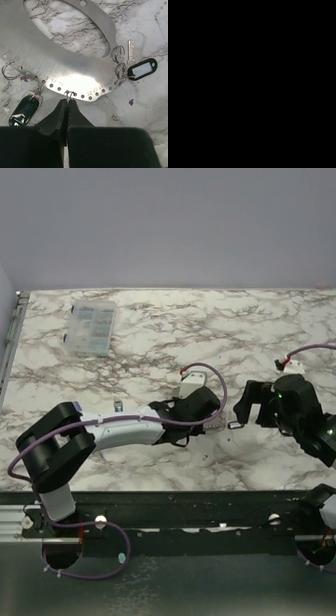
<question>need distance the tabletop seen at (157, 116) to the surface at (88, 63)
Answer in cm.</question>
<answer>As the crow flies, the tabletop seen at (157, 116) to the surface at (88, 63) is 14.0 centimeters.</answer>
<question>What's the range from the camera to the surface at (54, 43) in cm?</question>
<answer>The depth at the surface at (54, 43) is 16.5 centimeters.</answer>
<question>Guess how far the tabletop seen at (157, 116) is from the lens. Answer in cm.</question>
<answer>The camera is separated from the tabletop seen at (157, 116) by 22.1 centimeters.</answer>
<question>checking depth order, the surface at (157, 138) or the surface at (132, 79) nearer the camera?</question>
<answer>Between the surface at (157, 138) and the surface at (132, 79), the one more in the foreground is the surface at (132, 79).</answer>
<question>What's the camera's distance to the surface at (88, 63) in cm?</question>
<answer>The estimated depth of the surface at (88, 63) from the camera is 17.6 centimeters.</answer>
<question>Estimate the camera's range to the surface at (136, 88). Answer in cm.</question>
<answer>From the lens, the surface at (136, 88) is about 20.4 centimeters away.</answer>
